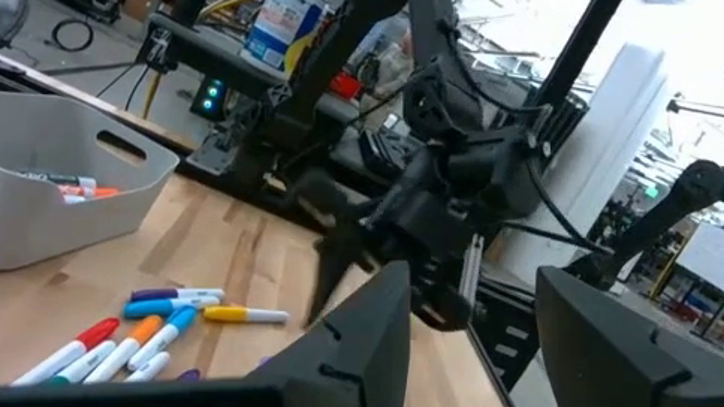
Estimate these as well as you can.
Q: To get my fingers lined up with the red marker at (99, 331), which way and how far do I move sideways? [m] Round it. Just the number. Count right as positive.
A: -0.25
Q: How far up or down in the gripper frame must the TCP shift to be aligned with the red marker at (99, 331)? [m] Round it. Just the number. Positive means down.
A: +0.15
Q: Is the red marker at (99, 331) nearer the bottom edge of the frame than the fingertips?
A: yes
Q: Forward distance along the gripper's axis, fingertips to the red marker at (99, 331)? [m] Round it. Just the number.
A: 0.19
